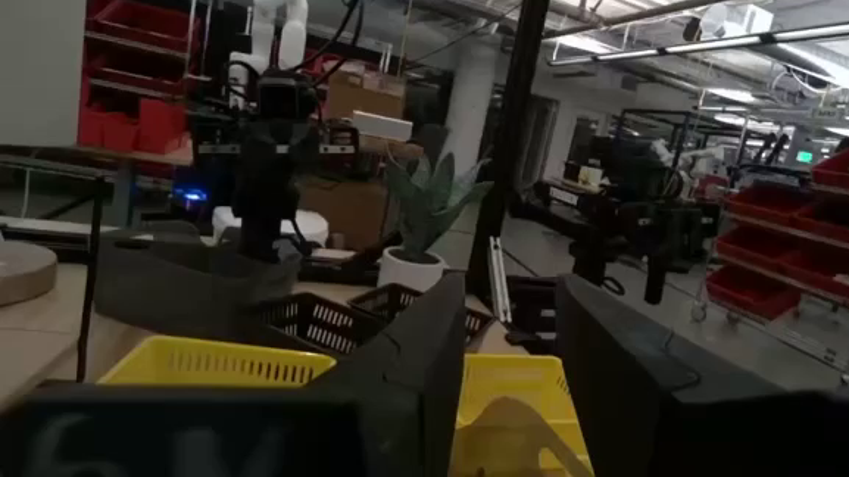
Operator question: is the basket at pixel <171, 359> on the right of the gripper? no
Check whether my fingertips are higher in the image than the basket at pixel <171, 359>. yes
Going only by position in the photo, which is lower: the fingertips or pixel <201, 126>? the fingertips
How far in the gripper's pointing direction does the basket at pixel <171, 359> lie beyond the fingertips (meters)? approximately 0.21 meters
